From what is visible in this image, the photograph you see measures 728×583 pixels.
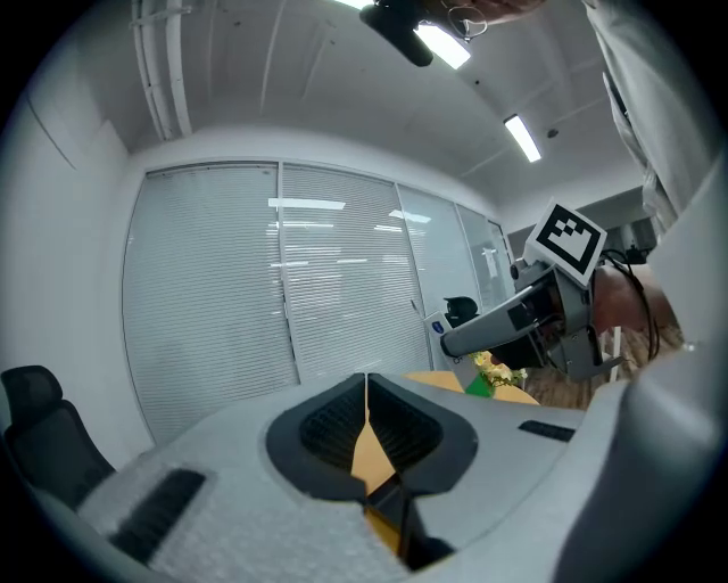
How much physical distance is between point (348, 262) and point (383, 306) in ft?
1.360

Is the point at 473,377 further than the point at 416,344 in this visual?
No

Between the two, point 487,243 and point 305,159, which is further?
point 487,243

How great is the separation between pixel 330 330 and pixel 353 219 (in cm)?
82.7

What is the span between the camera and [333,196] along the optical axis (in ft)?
3.884

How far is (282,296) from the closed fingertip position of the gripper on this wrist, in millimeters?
962

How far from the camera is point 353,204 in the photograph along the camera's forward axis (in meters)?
1.253

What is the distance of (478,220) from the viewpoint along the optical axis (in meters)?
2.327

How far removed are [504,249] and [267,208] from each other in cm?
388.1

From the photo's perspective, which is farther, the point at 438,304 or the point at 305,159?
the point at 438,304

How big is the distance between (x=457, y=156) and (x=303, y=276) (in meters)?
3.276

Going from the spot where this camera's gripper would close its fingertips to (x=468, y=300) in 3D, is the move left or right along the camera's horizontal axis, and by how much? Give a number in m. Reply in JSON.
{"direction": "right", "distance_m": 0.751}

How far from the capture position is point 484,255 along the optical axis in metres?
2.222

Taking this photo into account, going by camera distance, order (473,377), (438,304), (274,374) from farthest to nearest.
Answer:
(438,304)
(274,374)
(473,377)

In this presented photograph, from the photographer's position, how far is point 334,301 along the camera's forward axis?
42.87 inches

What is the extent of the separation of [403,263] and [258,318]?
1133 millimetres

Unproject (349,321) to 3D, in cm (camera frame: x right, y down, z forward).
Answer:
(-9.5, 19.6, 111.9)

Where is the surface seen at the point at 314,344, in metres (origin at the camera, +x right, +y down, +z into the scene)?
(-0.299, 0.316, 0.988)

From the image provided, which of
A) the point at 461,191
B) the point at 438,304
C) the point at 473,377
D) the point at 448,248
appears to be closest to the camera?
the point at 473,377

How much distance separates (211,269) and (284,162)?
90.1 centimetres

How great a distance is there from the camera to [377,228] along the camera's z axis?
4.364 ft

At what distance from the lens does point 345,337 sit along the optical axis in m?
1.088

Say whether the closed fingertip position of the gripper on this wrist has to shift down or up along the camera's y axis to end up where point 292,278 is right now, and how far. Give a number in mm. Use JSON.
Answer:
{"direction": "up", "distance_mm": 135}

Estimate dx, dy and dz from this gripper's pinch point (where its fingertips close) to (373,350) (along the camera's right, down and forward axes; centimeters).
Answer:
(5.9, 35.7, 106.2)

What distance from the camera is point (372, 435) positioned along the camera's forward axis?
0.516m

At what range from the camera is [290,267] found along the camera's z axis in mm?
982

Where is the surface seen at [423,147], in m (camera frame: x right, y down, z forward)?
(0.837, -2.037, 1.918)
